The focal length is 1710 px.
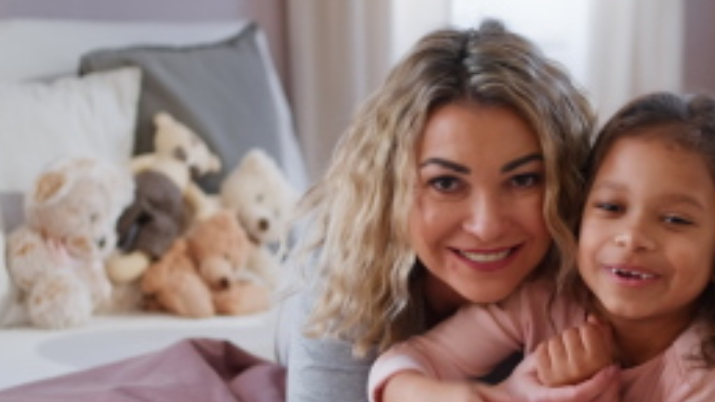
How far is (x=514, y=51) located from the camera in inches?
62.4

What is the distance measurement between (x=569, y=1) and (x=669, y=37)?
0.30m

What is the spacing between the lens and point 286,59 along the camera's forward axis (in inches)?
158

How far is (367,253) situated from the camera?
158 cm

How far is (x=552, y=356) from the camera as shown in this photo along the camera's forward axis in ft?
4.78

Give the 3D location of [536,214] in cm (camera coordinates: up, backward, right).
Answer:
(-1, -154, 16)

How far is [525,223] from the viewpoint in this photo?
5.04ft

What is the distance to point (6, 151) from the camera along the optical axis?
8.54 feet

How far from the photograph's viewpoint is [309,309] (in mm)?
1688

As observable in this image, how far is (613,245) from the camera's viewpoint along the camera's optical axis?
144cm

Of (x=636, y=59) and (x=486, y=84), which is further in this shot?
(x=636, y=59)

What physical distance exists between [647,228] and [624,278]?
47 mm

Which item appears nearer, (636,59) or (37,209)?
(37,209)

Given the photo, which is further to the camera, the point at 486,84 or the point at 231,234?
the point at 231,234

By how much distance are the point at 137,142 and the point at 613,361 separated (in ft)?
4.70

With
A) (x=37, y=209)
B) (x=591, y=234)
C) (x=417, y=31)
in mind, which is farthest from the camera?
(x=417, y=31)

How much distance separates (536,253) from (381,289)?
0.15m

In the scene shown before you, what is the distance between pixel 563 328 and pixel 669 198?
183 mm

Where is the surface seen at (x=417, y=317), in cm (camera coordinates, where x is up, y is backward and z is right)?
(-11, -162, 6)

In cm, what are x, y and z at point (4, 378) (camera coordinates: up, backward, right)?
(-22, -213, -43)

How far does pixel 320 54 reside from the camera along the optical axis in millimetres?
3995

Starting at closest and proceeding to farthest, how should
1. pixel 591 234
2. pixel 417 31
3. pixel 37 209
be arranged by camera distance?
pixel 591 234
pixel 37 209
pixel 417 31

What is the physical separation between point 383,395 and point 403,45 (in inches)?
101
